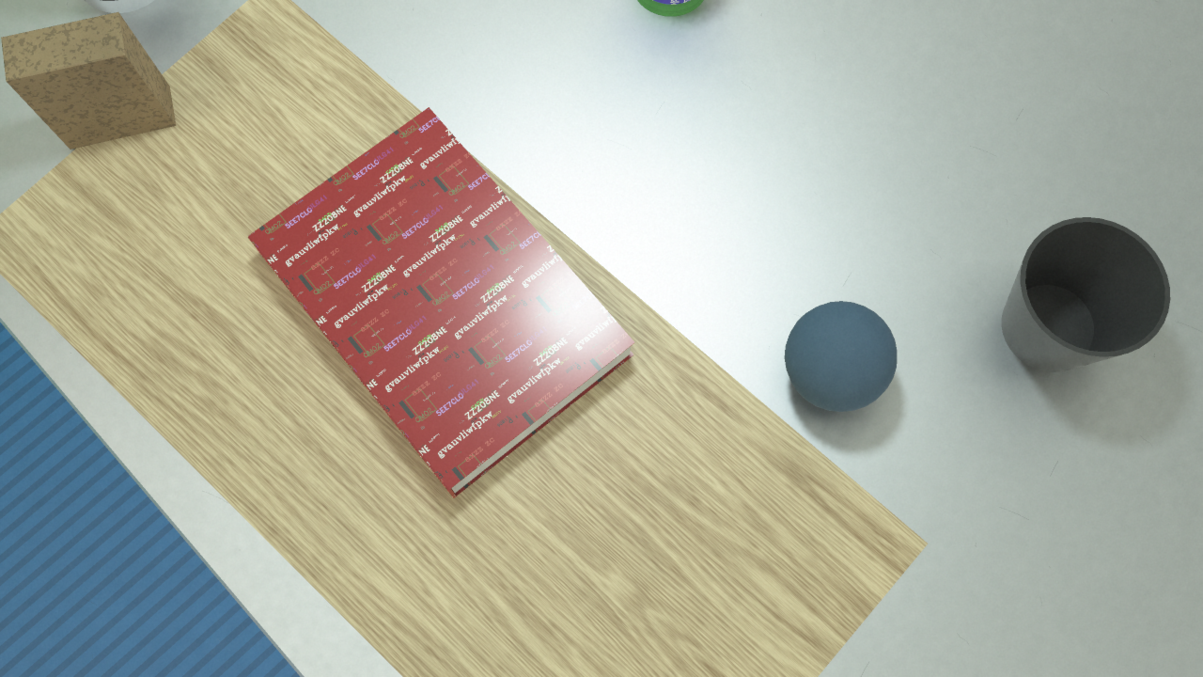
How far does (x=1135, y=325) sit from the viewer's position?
702 mm

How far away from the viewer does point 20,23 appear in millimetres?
827

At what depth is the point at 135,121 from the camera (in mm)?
785

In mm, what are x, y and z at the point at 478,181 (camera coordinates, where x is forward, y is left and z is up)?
(759, 78, 101)

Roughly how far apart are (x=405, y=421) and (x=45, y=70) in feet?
0.991

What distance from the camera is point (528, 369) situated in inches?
28.37

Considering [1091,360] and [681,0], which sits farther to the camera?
[681,0]

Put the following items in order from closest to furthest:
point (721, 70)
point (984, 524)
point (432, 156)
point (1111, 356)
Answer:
point (1111, 356) → point (984, 524) → point (432, 156) → point (721, 70)

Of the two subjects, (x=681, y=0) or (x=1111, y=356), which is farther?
(x=681, y=0)

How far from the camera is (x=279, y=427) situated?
738mm

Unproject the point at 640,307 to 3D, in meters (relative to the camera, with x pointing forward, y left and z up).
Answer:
(0.761, -0.025, 0.020)

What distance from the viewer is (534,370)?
720 mm

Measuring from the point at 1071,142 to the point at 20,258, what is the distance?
69.9cm

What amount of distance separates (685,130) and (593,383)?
18.8 cm

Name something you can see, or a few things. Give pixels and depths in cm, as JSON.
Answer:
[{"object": "book", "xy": [443, 299], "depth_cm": 73.5}, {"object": "cup", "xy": [1085, 295], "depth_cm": 75.2}]

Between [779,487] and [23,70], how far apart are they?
52.1cm

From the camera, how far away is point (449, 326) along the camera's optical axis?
2.393ft

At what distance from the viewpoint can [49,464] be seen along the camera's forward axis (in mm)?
1523
